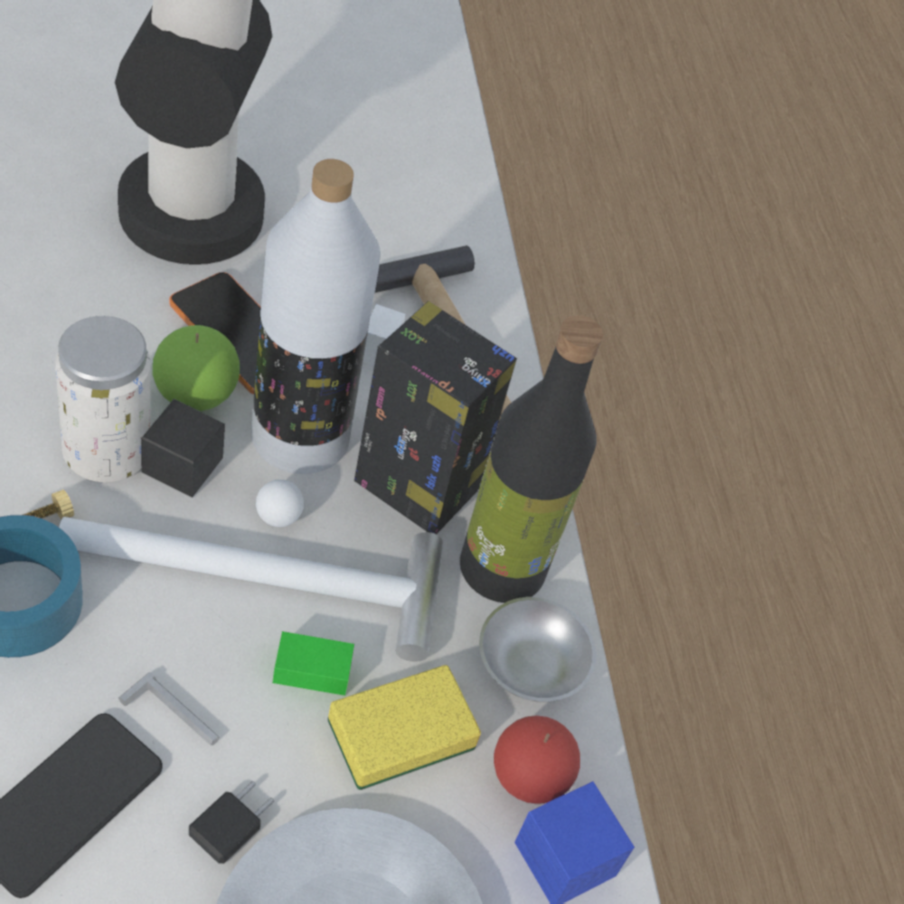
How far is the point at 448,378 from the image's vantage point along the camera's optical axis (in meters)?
1.16

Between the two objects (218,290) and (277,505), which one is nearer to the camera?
(277,505)

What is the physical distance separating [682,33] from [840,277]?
0.75 metres

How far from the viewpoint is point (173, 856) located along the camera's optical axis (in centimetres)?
107.7

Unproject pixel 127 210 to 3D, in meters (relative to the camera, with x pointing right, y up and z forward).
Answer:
(-0.308, 0.230, 1.417)

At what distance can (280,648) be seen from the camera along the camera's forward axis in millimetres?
1166

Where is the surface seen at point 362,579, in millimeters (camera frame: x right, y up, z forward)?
(-73, -104, 1216)

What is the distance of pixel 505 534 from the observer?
46.47 inches

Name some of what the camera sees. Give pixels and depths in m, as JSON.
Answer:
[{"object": "sponge", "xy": [403, 727], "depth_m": 1.138}, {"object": "phone", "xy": [70, 801], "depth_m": 1.082}]

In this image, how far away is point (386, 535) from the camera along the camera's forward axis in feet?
4.19

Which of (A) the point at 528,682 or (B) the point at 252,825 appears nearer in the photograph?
(B) the point at 252,825

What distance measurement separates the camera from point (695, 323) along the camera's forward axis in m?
2.75

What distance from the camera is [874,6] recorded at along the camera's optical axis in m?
3.48

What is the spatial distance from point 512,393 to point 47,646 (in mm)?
487

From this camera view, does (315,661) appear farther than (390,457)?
No

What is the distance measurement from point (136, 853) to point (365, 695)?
0.20 metres

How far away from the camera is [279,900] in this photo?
3.492ft

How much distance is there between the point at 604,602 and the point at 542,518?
1211mm
